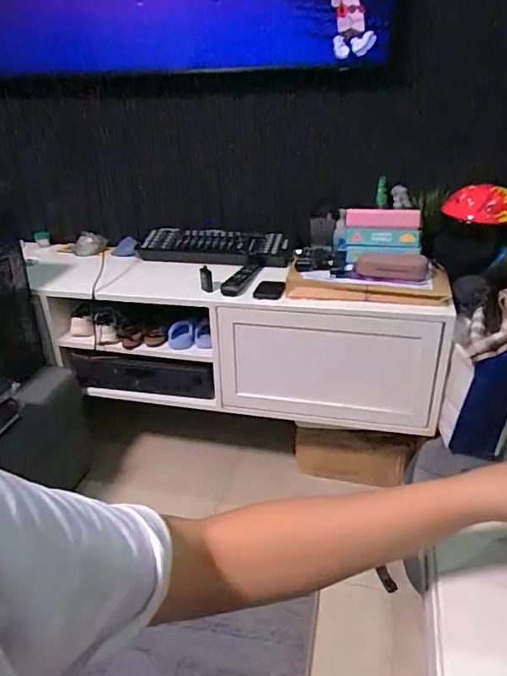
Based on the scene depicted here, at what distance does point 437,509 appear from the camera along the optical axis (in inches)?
16.04

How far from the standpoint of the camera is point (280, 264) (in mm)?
1453

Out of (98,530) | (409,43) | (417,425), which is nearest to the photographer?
(98,530)

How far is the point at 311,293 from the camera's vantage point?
1.231 metres

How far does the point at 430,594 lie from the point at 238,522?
0.627 feet

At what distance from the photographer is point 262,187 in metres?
1.572

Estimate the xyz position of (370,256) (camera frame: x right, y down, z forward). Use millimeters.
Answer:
(293, -205, 1261)

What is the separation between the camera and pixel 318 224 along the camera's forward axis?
146.3cm

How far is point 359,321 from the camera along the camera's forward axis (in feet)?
3.955

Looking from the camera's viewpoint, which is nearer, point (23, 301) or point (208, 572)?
point (208, 572)

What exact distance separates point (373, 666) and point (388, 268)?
2.950 ft

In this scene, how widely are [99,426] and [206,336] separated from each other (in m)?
0.657

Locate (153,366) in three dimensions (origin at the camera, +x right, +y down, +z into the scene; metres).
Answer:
(-0.286, 0.083, 1.426)

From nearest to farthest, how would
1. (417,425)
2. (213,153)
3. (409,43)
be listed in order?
(409,43) → (417,425) → (213,153)

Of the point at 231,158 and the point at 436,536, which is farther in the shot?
the point at 231,158

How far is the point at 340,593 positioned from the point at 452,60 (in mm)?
1318

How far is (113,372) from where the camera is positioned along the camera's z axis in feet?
4.775

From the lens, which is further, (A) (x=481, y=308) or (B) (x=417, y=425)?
(B) (x=417, y=425)

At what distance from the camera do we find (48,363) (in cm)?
146.9

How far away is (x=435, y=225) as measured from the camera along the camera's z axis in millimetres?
1241

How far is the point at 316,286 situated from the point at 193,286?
325mm

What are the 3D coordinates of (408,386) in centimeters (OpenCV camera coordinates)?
(38.1, 11.9, 123.4)

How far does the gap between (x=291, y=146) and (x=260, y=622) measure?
1.243 meters
